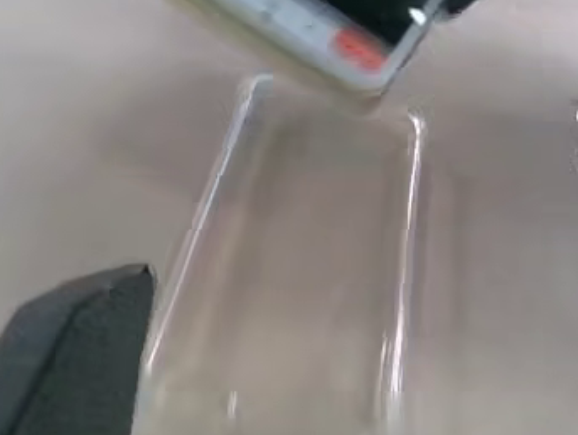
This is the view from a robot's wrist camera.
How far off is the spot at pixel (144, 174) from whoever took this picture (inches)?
approximately 7.5 inches
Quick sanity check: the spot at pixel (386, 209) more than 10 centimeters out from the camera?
yes
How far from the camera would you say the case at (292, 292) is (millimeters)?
approximately 170 millimeters
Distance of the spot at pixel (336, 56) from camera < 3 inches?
no
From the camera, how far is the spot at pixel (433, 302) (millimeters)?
approximately 174 millimeters
